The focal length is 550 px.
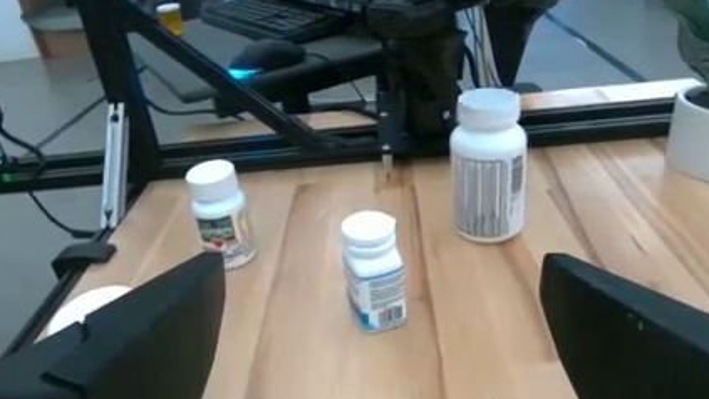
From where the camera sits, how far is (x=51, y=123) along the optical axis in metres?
3.305

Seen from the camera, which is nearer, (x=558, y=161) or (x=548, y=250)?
(x=548, y=250)

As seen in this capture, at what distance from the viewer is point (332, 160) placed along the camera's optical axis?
675 mm

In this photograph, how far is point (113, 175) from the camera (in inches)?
24.37

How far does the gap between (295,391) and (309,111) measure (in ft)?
1.895

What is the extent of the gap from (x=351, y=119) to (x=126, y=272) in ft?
1.262

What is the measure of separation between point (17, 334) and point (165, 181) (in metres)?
0.268

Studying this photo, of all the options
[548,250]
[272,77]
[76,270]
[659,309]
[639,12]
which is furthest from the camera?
[639,12]

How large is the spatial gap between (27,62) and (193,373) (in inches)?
228.75

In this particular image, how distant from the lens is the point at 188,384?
3.41 inches

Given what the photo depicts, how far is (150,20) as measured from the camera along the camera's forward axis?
23.73 inches

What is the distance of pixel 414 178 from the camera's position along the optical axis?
2.048ft

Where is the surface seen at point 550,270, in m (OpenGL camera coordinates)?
(0.037, -0.014, -0.105)

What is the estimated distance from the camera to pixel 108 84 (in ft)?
2.056

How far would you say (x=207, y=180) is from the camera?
1.543 ft

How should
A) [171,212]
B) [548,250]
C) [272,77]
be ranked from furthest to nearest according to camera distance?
[272,77] > [171,212] > [548,250]

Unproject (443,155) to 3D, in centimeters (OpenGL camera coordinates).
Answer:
(10.8, 5.5, -66.5)

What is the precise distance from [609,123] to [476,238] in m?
0.283

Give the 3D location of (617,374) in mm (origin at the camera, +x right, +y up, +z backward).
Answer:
(40, -27, -84)

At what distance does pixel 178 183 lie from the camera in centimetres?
68.0

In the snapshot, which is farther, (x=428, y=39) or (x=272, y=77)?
(x=272, y=77)

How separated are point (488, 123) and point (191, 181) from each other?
0.850 ft

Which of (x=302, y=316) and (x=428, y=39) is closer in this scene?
(x=428, y=39)
